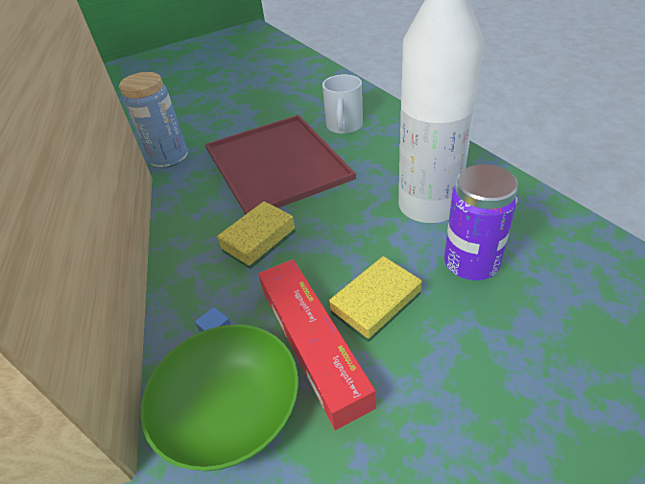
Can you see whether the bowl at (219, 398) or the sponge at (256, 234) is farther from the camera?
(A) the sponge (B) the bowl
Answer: A
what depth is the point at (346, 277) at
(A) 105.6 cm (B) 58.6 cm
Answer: B
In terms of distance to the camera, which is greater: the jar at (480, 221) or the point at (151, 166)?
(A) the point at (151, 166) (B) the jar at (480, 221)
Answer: A
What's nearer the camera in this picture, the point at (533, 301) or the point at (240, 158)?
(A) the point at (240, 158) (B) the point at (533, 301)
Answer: B
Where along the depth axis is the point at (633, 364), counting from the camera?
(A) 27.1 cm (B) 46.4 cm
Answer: B
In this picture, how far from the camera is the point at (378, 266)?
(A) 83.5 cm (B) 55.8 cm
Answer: B
